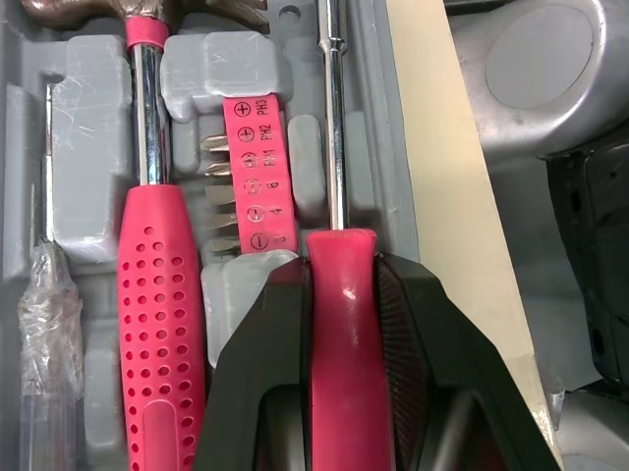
**Question:** Which of the point at (599,261) and the pink bit holder at (253,172) is the camera farther from? Tell me briefly.
**Answer:** It would be the point at (599,261).

**Question:** how far away is the screwdriver at (343,325) from the camera in this shot
No need to be exact. Tell me briefly.
**Answer:** It's 9 centimetres away.

**Question:** Measure the straight-line distance from the point at (610,160) to the screwdriver at (343,325). No need to be exact. Tell me briefly.
**Answer:** Just about 19 centimetres.

**Question:** If I'm looking through this camera, how far away is the point at (547,73)? No need to be exact. Tell me briefly.
**Answer:** Somewhere near 21 centimetres.

**Question:** Compute the norm of the vector from the pink bit holder at (253,172) to the point at (464,86). No need to be exact. Tell me briefly.
**Answer:** About 8 centimetres, straight-line.

